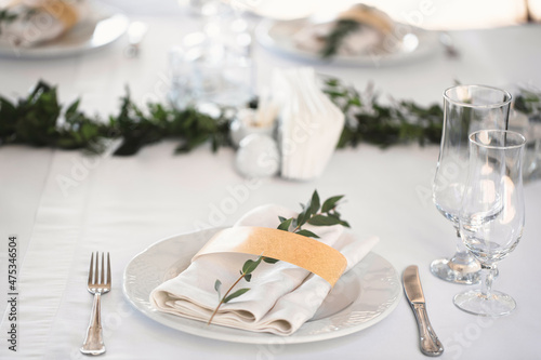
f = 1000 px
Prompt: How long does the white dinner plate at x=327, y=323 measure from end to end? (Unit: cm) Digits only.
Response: 25.8

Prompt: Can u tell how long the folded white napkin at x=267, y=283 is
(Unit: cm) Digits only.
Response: 20.7

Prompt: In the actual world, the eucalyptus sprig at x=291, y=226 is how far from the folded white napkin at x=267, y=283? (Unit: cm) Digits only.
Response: 10.0

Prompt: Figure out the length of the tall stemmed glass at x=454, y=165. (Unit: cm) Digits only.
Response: 20.3

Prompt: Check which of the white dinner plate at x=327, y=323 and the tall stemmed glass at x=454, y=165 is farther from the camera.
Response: tall stemmed glass

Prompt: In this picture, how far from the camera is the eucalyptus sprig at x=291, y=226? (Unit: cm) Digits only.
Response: 100.0

